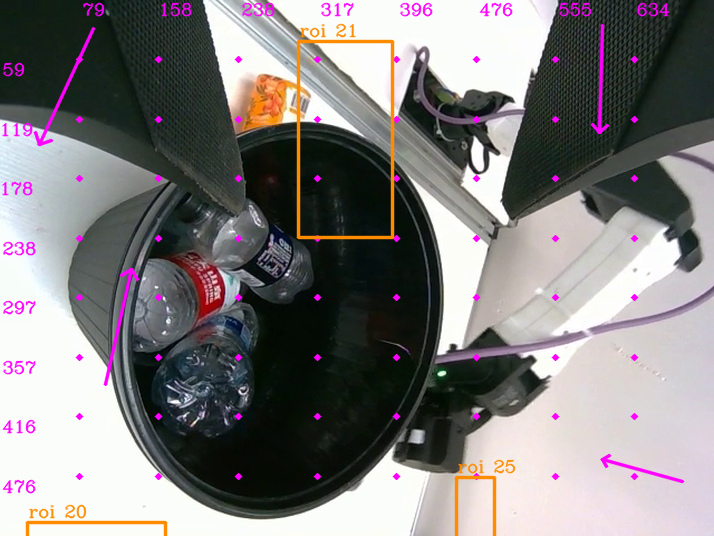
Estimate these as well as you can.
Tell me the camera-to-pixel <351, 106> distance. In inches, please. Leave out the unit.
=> 24.9
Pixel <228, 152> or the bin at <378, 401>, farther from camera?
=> bin at <378, 401>
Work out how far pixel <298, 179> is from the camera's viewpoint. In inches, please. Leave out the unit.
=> 13.8
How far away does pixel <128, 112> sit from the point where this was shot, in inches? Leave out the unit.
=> 2.9
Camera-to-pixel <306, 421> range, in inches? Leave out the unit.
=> 13.7
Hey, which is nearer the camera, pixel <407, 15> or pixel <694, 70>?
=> pixel <694, 70>
